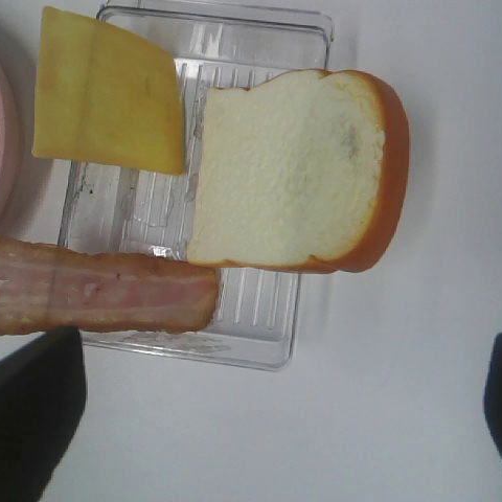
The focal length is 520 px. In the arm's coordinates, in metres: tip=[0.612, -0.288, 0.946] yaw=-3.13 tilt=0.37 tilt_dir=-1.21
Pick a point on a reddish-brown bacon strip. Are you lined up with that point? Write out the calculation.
Reddish-brown bacon strip: at (25, 288)
Where the gripper would land: (325, 277)
Error right in the picture ≈ -0.149 m
Error up in the picture ≈ 0.001 m
Picture right, in the arm's axes = (cos(yaw), sin(yaw)) = (cos(-3.13), sin(-3.13)) = (-1.000, -0.012)
Picture up, in the arm's axes = (-sin(yaw), cos(yaw)) = (0.012, -1.000)
Move = error right · picture right + error up · picture up = -0.149 · (-1.000, -0.012) + 0.001 · (0.012, -1.000) = (0.149, 0.001) m
Target = tip + move = (0.612, -0.288) + (0.149, 0.001) = (0.761, -0.287) m
Length of the move = √(0.149² + 0.001²) = 0.149 m
Lined up (within 0.02 m)? 0.149 ≥ 0.02, so no
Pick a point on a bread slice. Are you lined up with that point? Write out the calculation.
Bread slice: at (304, 166)
Where the gripper would land: (325, 277)
Error right in the picture ≈ -0.008 m
Error up in the picture ≈ 0.062 m
Picture right, in the arm's axes = (cos(yaw), sin(yaw)) = (cos(-3.13), sin(-3.13)) = (-1.000, -0.012)
Picture up, in the arm's axes = (-sin(yaw), cos(yaw)) = (0.012, -1.000)
Move = error right · picture right + error up · picture up = -0.008 · (-1.000, -0.012) + 0.062 · (0.012, -1.000) = (0.009, -0.062) m
Target = tip + move = (0.612, -0.288) + (0.009, -0.062) = (0.621, -0.350) m
Length of the move = √(0.009² + (-0.062)²) = 0.063 m
Lined up (within 0.02 m)? 0.063 ≥ 0.02, so no
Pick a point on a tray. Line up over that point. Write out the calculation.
Tray: at (123, 209)
Where the gripper would land: (325, 277)
Error right in the picture ≈ -0.130 m
Error up in the picture ≈ 0.043 m
Picture right, in the arm's axes = (cos(yaw), sin(yaw)) = (cos(-3.13), sin(-3.13)) = (-1.000, -0.012)
Picture up, in the arm's axes = (-sin(yaw), cos(yaw)) = (0.012, -1.000)
Move = error right · picture right + error up · picture up = -0.130 · (-1.000, -0.012) + 0.043 · (0.012, -1.000) = (0.131, -0.041) m
Target = tip + move = (0.612, -0.288) + (0.131, -0.041) = (0.743, -0.329) m
Length of the move = √(0.131² + (-0.041)²) = 0.137 m
Lined up before moving (within 0.02 m)? 0.137 ≥ 0.02, so no
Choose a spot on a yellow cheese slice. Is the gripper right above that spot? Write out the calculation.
Yellow cheese slice: at (107, 98)
Where the gripper would land: (325, 277)
Error right in the picture ≈ -0.123 m
Error up in the picture ≈ 0.103 m
Picture right, in the arm's axes = (cos(yaw), sin(yaw)) = (cos(-3.13), sin(-3.13)) = (-1.000, -0.012)
Picture up, in the arm's axes = (-sin(yaw), cos(yaw)) = (0.012, -1.000)
Move = error right · picture right + error up · picture up = -0.123 · (-1.000, -0.012) + 0.103 · (0.012, -1.000) = (0.124, -0.102) m
Target = tip + move = (0.612, -0.288) + (0.124, -0.102) = (0.736, -0.390) m
Length of the move = √(0.124² + (-0.102)²) = 0.161 m
Lined up (within 0.02 m)? 0.161 ≥ 0.02, so no
